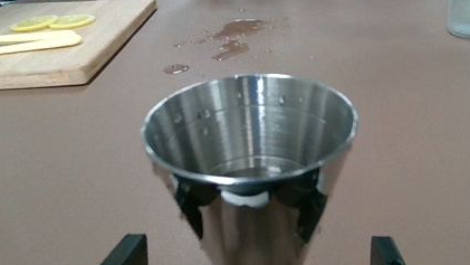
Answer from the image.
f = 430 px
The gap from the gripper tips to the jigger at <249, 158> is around 0.07 m.
